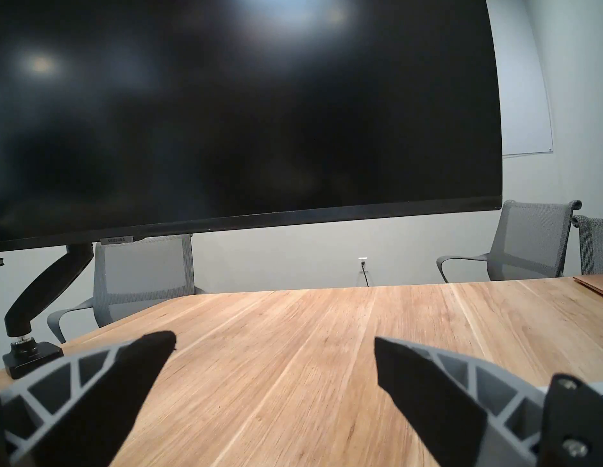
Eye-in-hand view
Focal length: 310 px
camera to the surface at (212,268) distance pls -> Approximately 220.6 cm.
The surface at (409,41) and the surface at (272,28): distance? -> Approximately 11.2 cm.
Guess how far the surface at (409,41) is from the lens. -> Approximately 24.5 cm.
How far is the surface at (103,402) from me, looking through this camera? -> Approximately 6.5 cm.
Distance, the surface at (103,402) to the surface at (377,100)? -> Approximately 26.5 cm.
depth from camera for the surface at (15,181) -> Approximately 30.9 cm.
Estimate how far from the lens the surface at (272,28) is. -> Approximately 25.1 cm.
